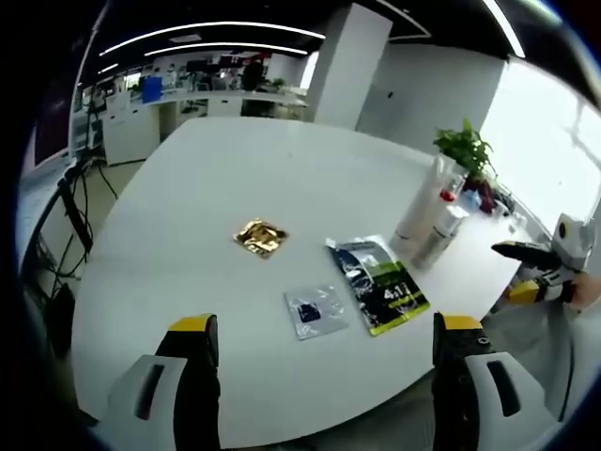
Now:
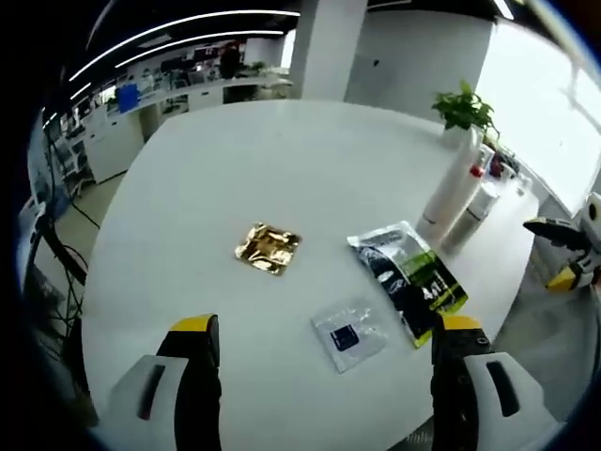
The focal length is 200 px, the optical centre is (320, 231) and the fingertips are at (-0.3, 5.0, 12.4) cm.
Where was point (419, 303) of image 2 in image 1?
[380, 300]
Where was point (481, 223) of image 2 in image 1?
[449, 241]
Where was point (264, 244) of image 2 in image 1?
[258, 234]
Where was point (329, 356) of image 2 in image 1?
[292, 324]
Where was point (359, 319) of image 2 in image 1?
[324, 302]
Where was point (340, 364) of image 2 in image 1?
[301, 332]
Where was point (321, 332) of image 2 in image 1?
[291, 305]
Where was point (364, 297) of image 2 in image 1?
[332, 287]
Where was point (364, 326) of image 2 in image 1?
[328, 308]
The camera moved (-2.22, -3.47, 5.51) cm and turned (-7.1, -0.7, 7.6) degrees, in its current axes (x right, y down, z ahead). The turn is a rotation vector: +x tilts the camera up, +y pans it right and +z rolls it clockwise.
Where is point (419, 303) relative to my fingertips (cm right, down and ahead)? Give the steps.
Same point in image 1: (380, 300)
Lens distortion: too large to triangulate
Depth: about 20.1 cm
Right of the camera: about 11.5 cm
Down from the camera: about 8.4 cm
Offset = (right, down, depth) - fingertips = (11.5, 8.4, 20.1) - (-0.3, 5.0, 12.4) = (11.8, 3.4, 7.7) cm
Between the fingers? no
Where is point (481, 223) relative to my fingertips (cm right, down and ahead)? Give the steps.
Same point in image 1: (449, 241)
Lens distortion: too large to triangulate
Depth: about 21.4 cm
Right of the camera: about 22.7 cm
Down from the camera: about -1.2 cm
Offset = (right, down, depth) - fingertips = (22.7, -1.2, 21.4) - (-0.3, 5.0, 12.4) = (23.0, -6.2, 9.0) cm
Between the fingers? no
